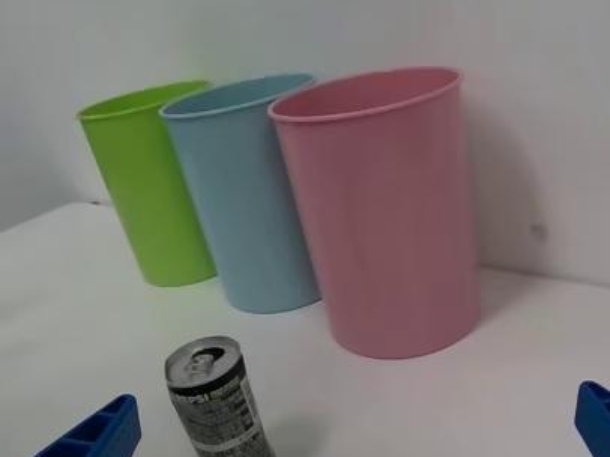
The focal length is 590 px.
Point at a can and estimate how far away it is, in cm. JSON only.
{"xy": [223, 417], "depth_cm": 38.0}
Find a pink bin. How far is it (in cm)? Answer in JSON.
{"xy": [391, 212], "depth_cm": 46.2}
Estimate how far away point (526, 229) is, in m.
0.59
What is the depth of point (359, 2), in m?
0.58
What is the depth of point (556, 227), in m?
0.57
